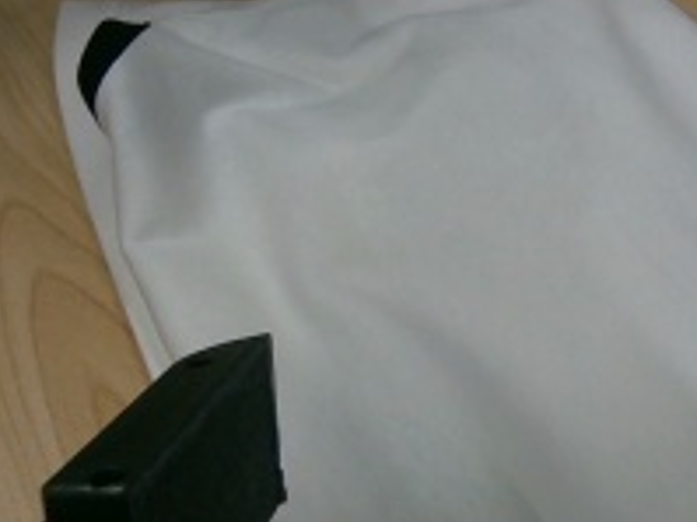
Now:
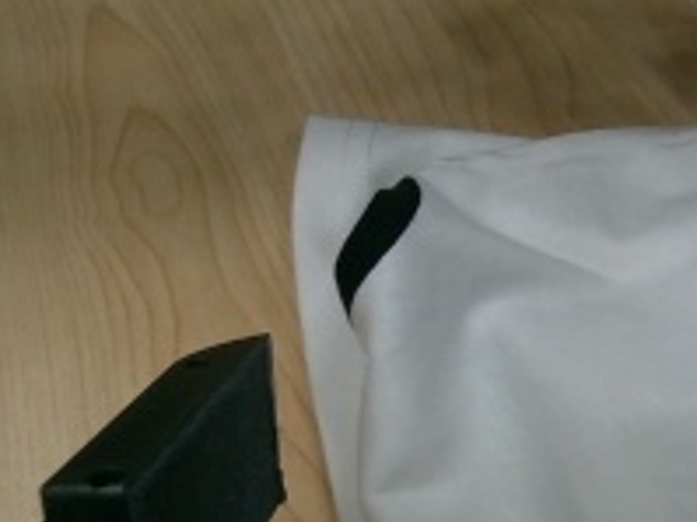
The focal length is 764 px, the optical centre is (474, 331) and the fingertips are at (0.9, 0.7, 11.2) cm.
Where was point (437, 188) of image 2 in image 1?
[179, 37]
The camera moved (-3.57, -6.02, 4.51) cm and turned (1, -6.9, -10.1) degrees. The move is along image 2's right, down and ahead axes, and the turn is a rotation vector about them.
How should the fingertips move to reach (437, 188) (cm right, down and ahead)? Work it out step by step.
Same point in image 1: (179, 37)
Lens distortion: small
Without the rotation = (179, 37) rotated by (-1, 6.9, 10.1) degrees = (333, 24)
Shift in y = 24 - 188 = -164 px
Pixels from centre = 24 - 331 = -307 px
Depth = (focal length * move down - pixels from centre * move ahead) / shift = (764 * (-6.02) - (-307) * 4.51) / (-164) = (-4599.28 - (-1384.57)) / (-164) = -3214.71 / (-164) = 19.6 cm
Right of the camera = (x - centre x) * depth / focal length = (437 - 474) * 19.6 / 764 = -0.9 cm
Down from the camera = (y - centre y) * depth / focal length = (188 - 331) * 19.6 / 764 = -3.7 cm
From the fingertips = (right, down, depth) - fingertips = (-0.9, -3.7, 19.6) - (0.9, 0.7, 11.2) = (-1.8, -4.4, 8.4) cm
Between the fingers? no
